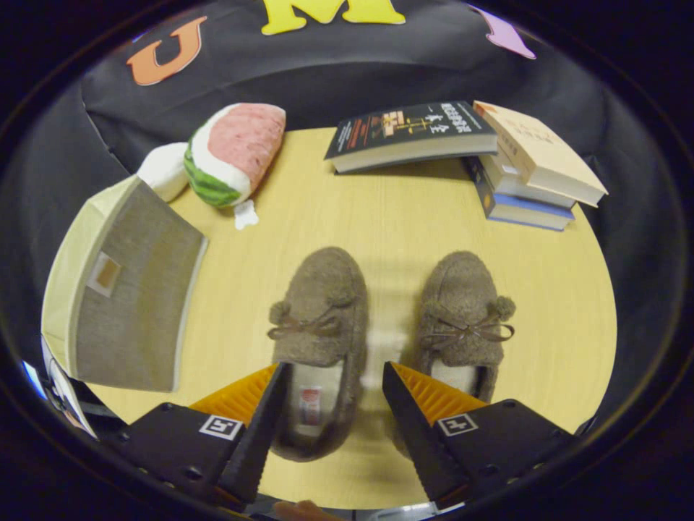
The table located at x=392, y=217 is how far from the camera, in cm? 31.4
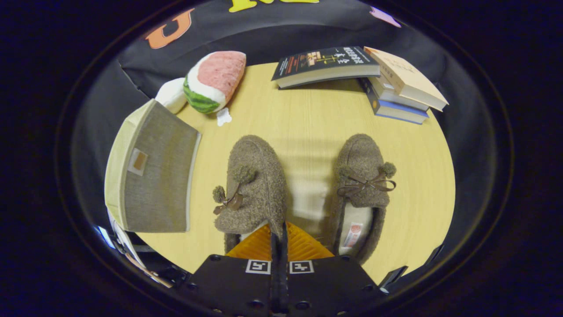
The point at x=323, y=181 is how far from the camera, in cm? 23.1
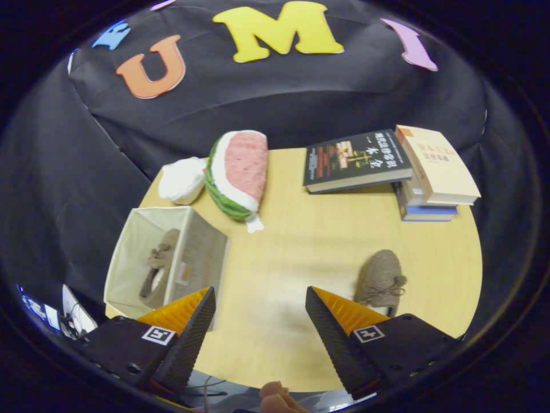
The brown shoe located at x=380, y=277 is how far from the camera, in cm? 25.7
